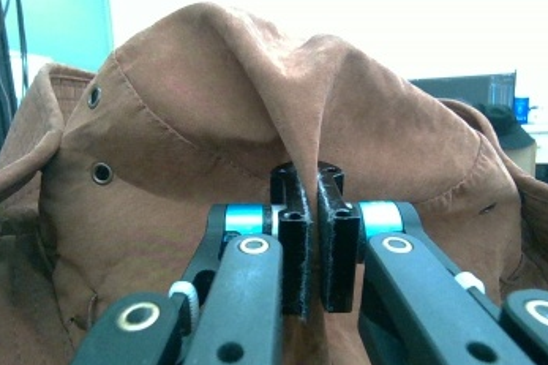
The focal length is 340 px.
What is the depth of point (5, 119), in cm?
113.6
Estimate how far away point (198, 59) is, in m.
0.140
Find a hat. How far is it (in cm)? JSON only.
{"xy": [515, 139], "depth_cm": 125.5}
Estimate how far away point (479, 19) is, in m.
2.343
